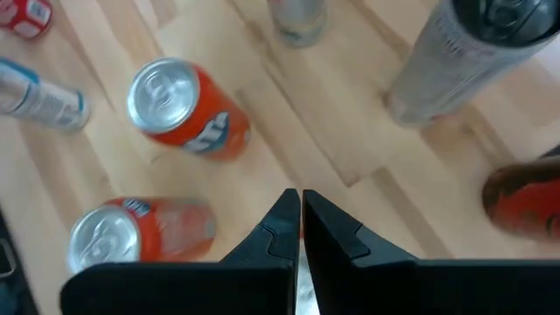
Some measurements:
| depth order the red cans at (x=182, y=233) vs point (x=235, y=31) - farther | Point (x=235, y=31). |
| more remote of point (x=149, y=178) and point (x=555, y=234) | Point (x=149, y=178). |
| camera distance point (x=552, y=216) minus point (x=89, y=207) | -14.9 centimeters. |
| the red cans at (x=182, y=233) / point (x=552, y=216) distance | 25.7 centimeters. |
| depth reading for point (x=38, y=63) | 37.3 centimeters. |
